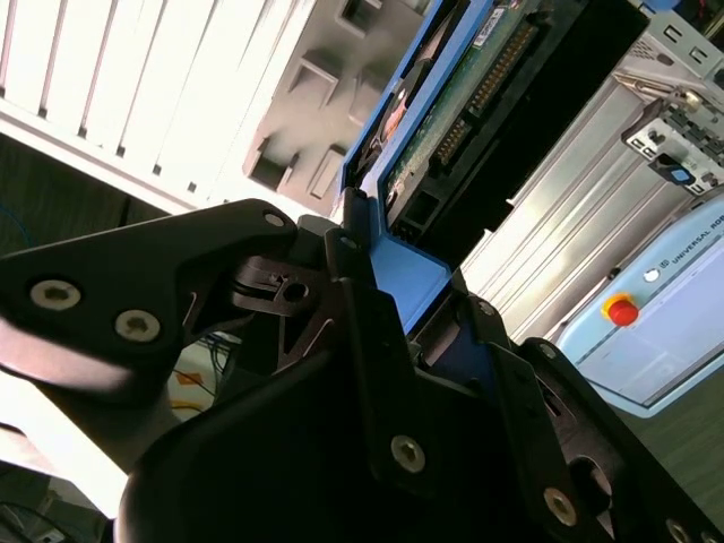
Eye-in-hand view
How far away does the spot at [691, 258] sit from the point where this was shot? I'd estimate 0.479 m.
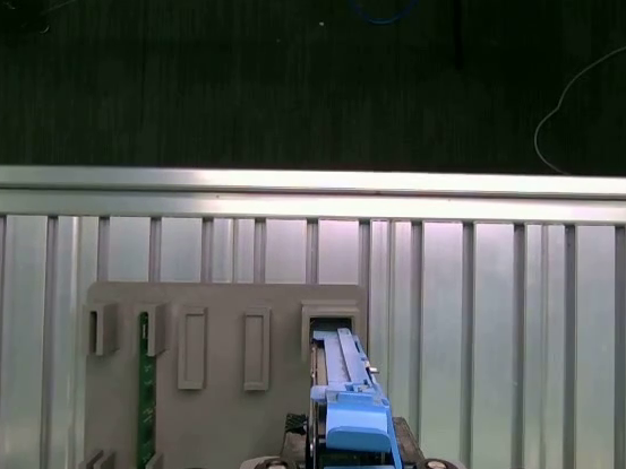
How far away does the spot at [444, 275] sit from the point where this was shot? I'd estimate 0.340 m.
